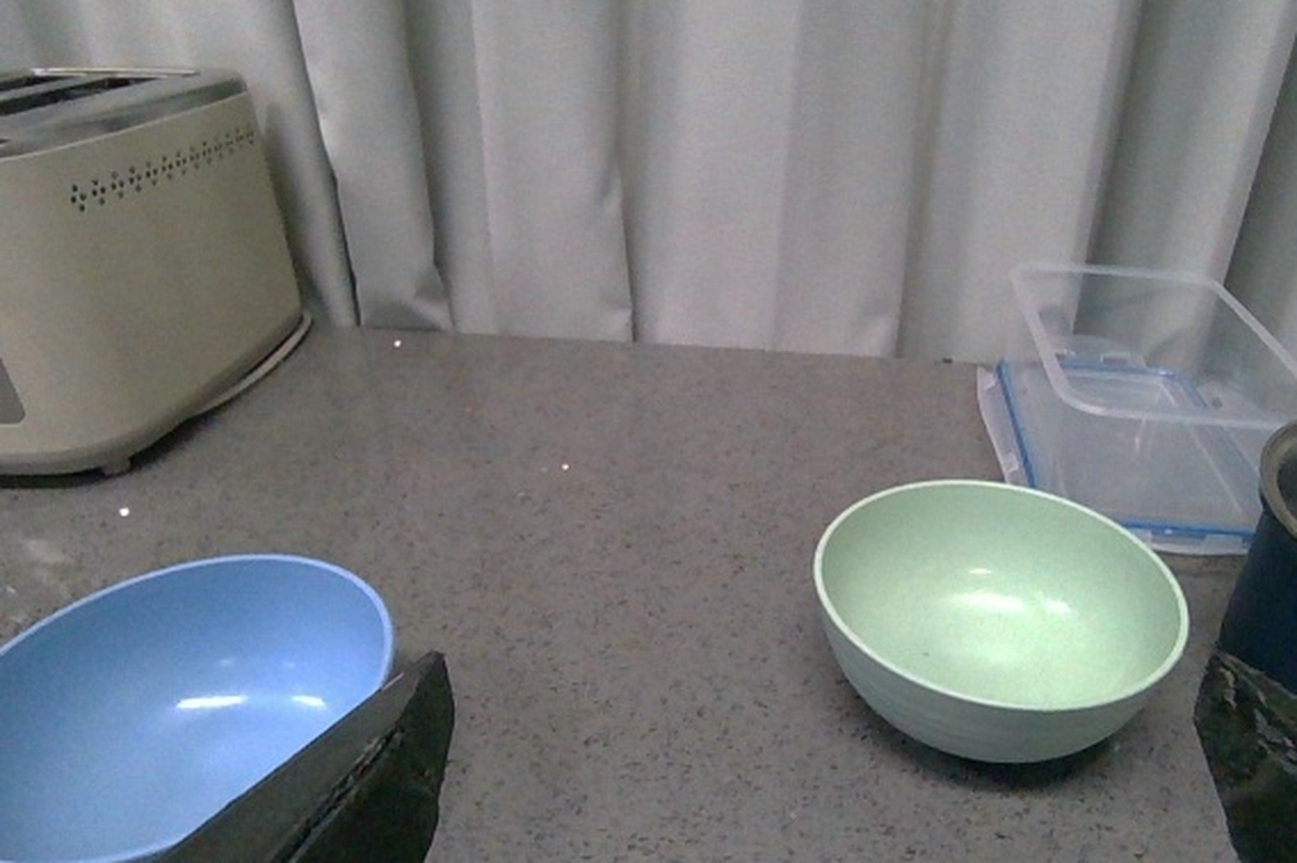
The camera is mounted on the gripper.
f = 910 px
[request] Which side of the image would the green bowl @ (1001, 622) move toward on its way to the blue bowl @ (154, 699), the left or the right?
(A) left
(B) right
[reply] A
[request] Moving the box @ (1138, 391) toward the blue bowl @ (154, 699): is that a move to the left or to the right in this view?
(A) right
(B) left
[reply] B
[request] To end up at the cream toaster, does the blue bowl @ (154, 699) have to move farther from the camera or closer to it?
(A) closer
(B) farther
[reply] B
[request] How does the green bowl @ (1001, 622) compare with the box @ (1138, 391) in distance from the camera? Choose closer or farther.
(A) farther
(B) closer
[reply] B
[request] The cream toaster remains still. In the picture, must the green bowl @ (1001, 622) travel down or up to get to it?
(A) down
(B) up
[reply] B
